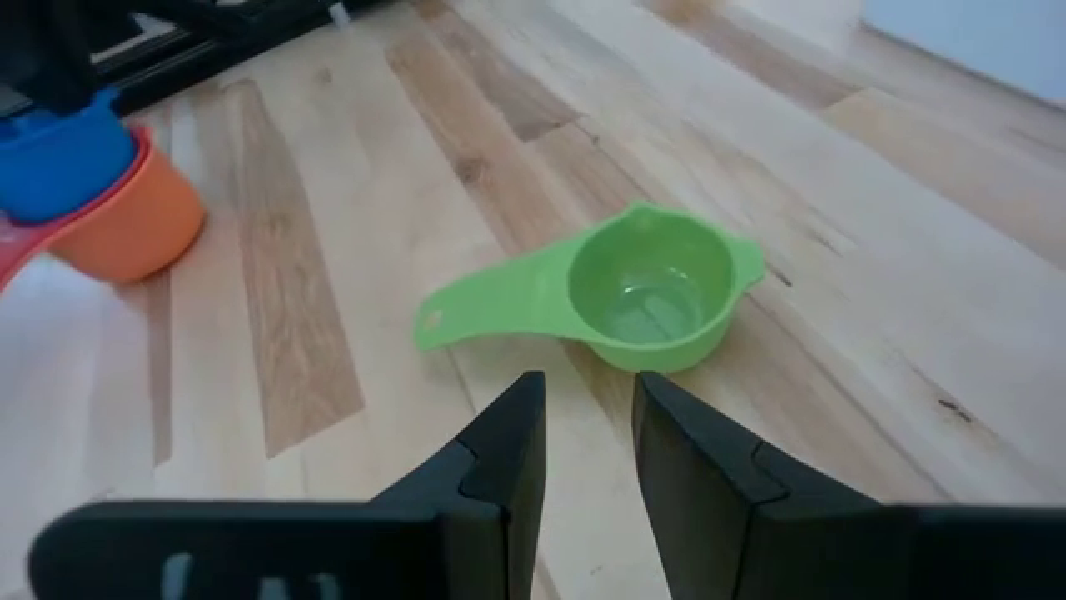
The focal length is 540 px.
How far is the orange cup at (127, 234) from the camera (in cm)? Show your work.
Real size ≈ 7.5 cm
Endpoints: (96, 277), (175, 170)
Size in pixels = sqrt((175 - 96)^2 + (277 - 170)^2) = 133 px
Depth = focal length * real size / size in pixels = 540 * 7.5 / 133 = 30.5 cm
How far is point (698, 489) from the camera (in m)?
0.071
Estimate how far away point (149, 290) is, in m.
0.316
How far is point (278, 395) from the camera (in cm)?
24.8
